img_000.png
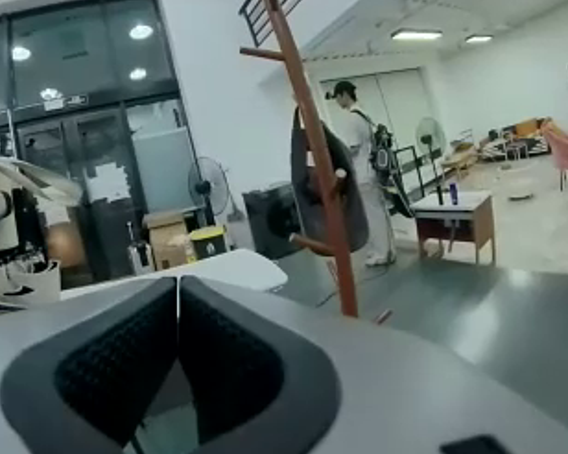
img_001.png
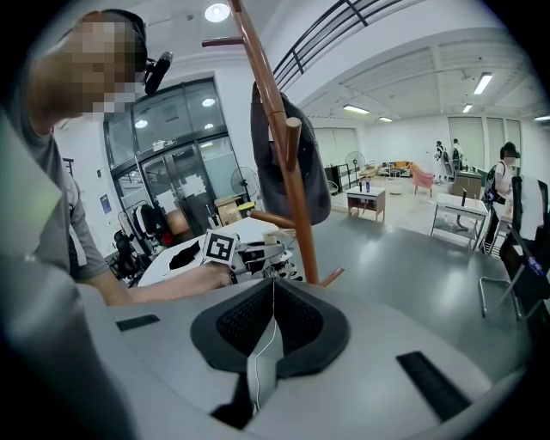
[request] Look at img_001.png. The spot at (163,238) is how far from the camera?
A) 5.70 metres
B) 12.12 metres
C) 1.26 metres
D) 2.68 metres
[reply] D) 2.68 metres
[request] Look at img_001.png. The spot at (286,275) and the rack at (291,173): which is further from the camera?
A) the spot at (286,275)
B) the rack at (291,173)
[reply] A) the spot at (286,275)
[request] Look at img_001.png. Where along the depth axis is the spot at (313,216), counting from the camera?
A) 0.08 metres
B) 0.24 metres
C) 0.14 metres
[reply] B) 0.24 metres
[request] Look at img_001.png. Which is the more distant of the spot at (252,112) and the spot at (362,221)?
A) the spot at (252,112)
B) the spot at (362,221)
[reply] B) the spot at (362,221)
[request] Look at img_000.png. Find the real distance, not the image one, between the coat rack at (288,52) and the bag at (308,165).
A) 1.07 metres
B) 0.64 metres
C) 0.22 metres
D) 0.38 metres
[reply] C) 0.22 metres
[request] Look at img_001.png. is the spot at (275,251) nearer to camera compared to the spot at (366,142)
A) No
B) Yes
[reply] B) Yes
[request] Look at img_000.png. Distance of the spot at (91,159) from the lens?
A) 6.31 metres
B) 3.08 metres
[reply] B) 3.08 metres
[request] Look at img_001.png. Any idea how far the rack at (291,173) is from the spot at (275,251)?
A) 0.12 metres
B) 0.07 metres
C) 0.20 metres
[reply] C) 0.20 metres
